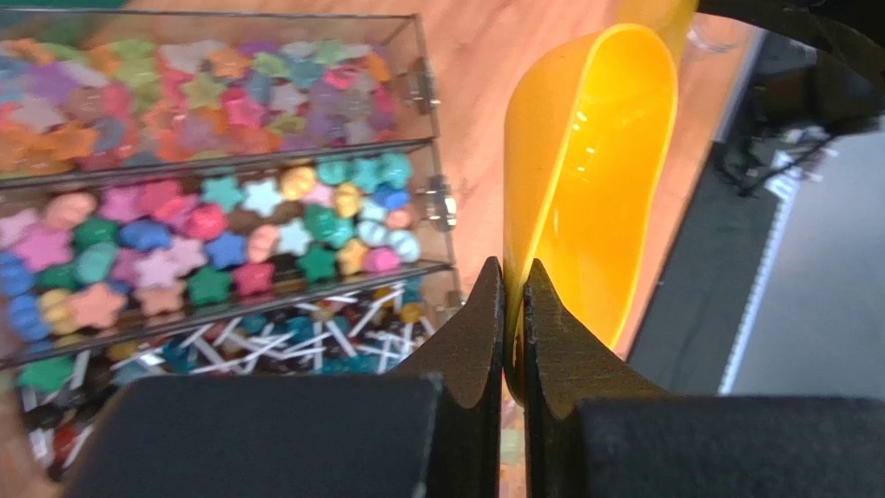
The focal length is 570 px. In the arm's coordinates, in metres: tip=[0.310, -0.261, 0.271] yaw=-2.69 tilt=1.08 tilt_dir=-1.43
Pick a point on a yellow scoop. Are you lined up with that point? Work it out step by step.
Yellow scoop: at (596, 156)
Where the gripper would land if it went straight down: (331, 269)
Offset right in the picture ~ 0.046 m
Offset up in the picture ~ 0.040 m
Picture right, in the arm's axes = (cos(yaw), sin(yaw)) = (cos(-2.69), sin(-2.69)) = (-0.900, -0.436)
Picture up, in the arm's axes = (-sin(yaw), cos(yaw)) = (0.436, -0.900)
Move = offset right * picture right + offset up * picture up = 0.046 * (-0.900, -0.436) + 0.040 * (0.436, -0.900) = (-0.024, -0.056) m
Target = tip + move = (0.310, -0.261) + (-0.024, -0.056) = (0.286, -0.317) m
Distance to move = sqrt((-0.024)**2 + (-0.056)**2) = 0.061 m
Lined up (within 0.02 m)? 0.061 >= 0.02, so no
